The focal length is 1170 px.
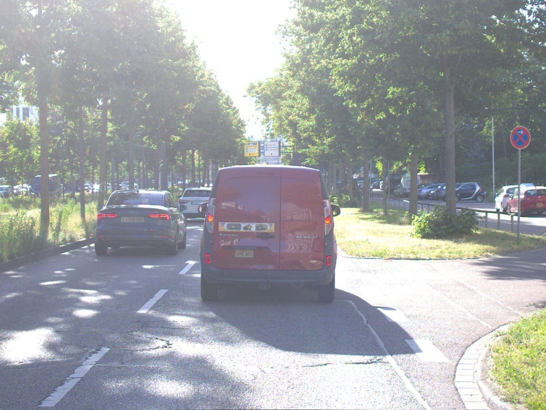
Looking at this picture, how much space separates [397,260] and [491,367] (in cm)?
1325

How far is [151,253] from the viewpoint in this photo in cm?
2466

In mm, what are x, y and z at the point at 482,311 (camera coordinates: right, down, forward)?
(2594, 1308, 14491)

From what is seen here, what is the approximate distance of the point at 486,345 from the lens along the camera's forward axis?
37.3 ft

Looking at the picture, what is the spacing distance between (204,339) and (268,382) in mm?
2473

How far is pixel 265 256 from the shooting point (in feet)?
46.8

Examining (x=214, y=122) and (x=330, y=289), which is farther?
(x=214, y=122)

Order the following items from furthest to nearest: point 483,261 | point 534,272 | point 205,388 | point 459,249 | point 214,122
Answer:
1. point 214,122
2. point 459,249
3. point 483,261
4. point 534,272
5. point 205,388

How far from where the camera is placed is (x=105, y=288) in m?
16.6

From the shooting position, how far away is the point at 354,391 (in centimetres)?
876

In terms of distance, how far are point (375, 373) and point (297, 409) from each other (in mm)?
1744

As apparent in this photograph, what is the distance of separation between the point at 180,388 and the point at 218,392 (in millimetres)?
294

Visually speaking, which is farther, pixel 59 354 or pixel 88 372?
pixel 59 354

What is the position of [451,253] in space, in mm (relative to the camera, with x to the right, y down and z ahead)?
(3663, 975, 23984)

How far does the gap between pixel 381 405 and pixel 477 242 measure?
2036 cm

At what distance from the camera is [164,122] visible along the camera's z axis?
61.2 metres

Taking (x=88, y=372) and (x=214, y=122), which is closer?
(x=88, y=372)

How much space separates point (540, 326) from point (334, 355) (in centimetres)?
261

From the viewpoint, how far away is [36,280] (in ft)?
58.6

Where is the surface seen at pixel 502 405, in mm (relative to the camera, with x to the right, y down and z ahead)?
(1544, 1338, 7869)

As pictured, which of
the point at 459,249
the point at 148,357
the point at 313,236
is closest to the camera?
the point at 148,357

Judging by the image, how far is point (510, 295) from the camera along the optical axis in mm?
16399

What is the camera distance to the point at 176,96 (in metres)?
49.1
